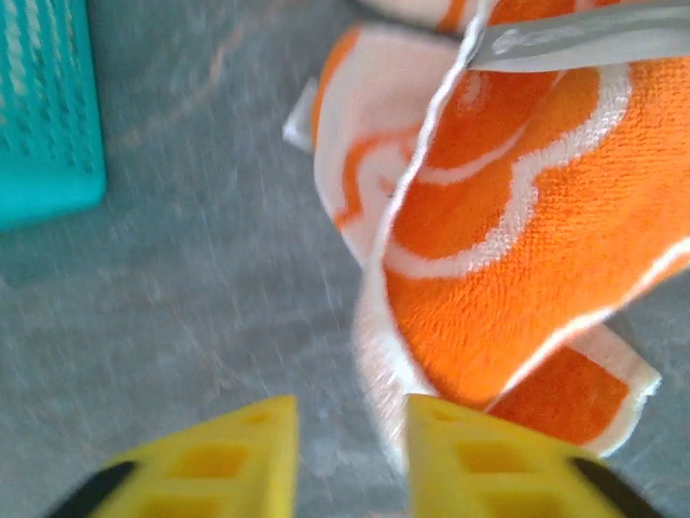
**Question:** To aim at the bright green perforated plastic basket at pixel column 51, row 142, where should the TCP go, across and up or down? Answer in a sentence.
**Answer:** You'd go 16.7 centimetres to the left and 2.7 centimetres up.

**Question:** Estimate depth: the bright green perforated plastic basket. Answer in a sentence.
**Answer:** It's 23.4 centimetres away.

